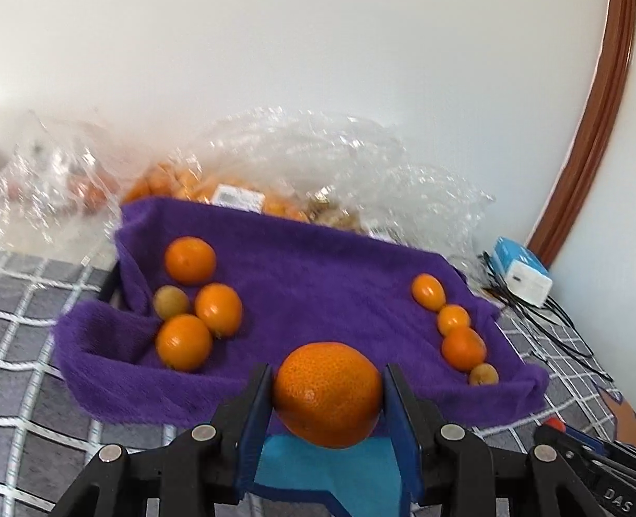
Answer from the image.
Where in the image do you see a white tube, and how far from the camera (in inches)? I can't see the white tube here.
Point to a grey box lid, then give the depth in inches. The camera can't see the grey box lid from here.
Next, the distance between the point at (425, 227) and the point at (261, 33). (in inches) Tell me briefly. 14.3 inches
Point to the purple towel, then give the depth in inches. (311, 288), 11.3 inches
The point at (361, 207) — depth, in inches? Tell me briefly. Looks like 15.6 inches.
